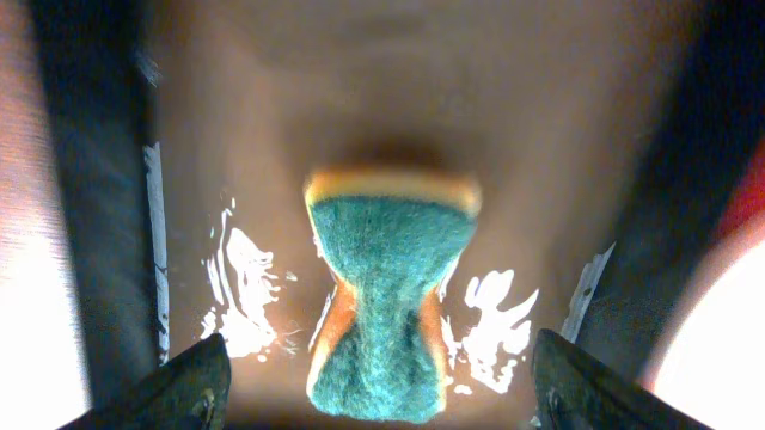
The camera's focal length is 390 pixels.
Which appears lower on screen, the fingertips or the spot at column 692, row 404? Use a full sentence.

The spot at column 692, row 404 is lower in the frame.

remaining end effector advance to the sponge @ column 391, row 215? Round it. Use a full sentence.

The remaining forward travel before the fingers are even with the sponge @ column 391, row 215 is 3 cm.

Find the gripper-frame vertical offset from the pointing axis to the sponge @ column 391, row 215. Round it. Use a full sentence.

For the arm to point straight at the sponge @ column 391, row 215, its up/down shift in the gripper's own frame is 2 cm up.

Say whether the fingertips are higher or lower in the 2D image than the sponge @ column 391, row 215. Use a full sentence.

The fingertips are lower in the 2D image.

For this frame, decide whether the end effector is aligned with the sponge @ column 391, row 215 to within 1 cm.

no

